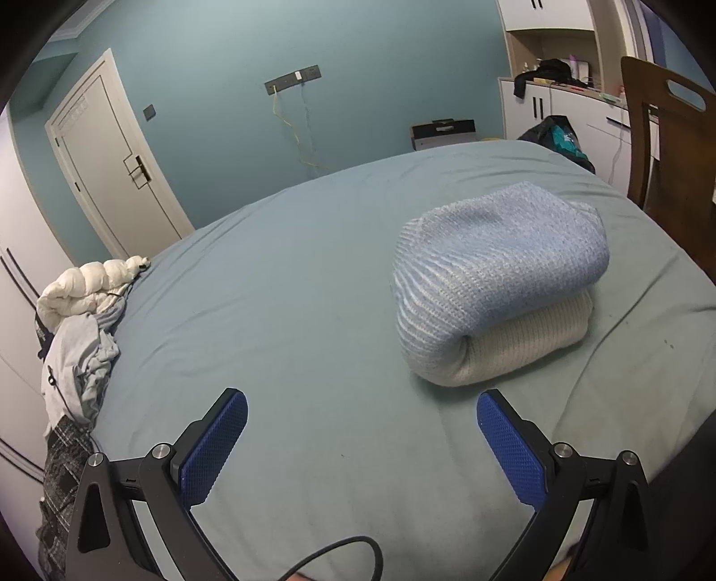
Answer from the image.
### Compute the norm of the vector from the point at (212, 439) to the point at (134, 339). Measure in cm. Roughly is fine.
70 cm

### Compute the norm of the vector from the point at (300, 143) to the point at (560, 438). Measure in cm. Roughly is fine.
173 cm

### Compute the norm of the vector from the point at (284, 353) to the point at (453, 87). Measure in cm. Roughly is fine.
177 cm

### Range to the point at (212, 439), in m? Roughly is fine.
0.08 m

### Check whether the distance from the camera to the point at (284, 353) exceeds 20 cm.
Yes

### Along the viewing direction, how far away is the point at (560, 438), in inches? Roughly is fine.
8 in

